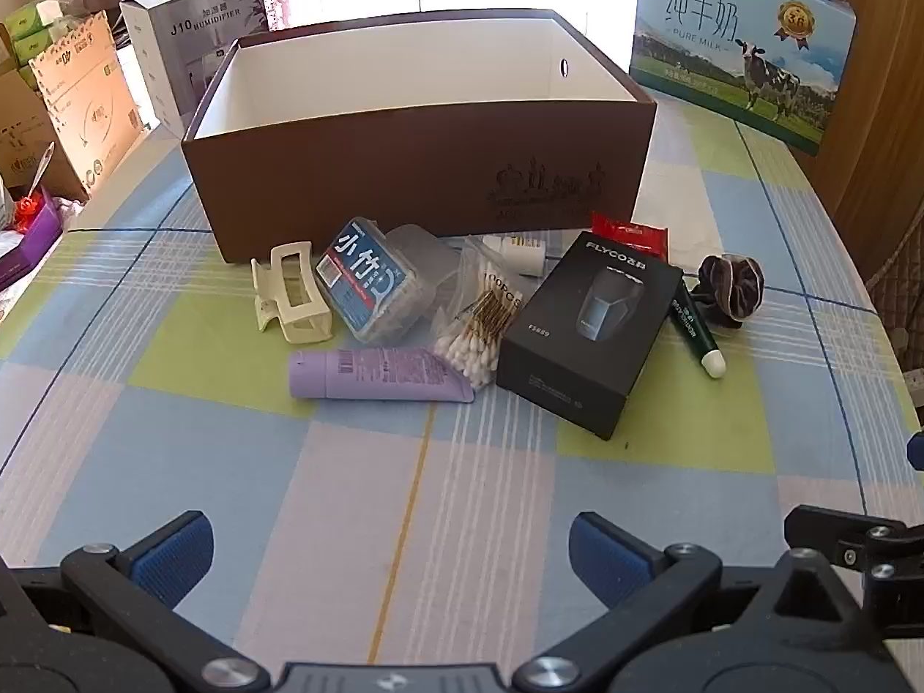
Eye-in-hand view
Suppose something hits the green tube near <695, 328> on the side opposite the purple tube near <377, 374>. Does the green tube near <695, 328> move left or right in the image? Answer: Left
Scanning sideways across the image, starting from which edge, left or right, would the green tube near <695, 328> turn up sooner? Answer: Right
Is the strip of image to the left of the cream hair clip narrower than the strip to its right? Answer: Yes
